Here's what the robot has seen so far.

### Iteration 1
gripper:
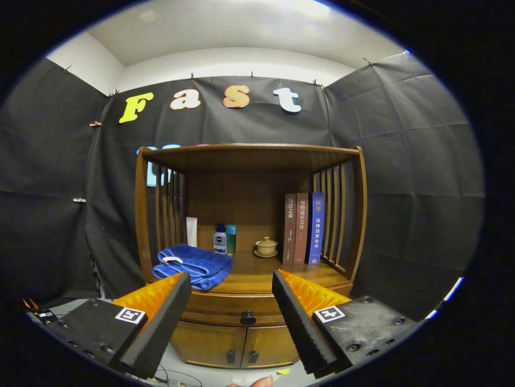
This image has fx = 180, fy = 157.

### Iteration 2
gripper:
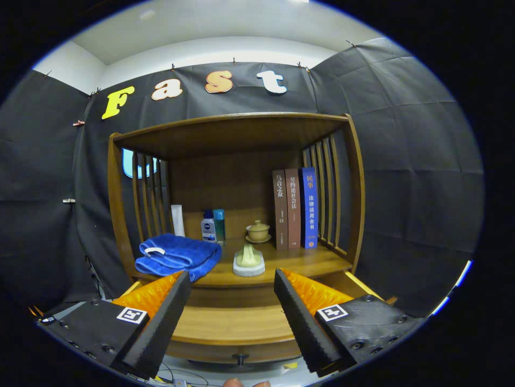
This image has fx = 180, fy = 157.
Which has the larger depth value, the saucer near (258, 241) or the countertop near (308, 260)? saucer
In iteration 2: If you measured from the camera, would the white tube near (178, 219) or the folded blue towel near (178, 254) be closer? folded blue towel
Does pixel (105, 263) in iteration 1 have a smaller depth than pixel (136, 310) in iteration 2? Nope
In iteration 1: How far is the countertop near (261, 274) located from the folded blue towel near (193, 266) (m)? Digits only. 0.197
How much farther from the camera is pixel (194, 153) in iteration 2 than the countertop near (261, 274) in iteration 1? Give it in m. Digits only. 0.108
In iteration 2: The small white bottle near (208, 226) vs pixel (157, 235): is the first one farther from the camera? Yep
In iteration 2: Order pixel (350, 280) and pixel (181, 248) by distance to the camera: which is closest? pixel (350, 280)
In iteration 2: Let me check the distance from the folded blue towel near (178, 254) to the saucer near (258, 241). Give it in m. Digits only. 0.289
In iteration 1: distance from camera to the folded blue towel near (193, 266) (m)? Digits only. 0.385
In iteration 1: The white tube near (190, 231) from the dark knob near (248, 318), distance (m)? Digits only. 0.413
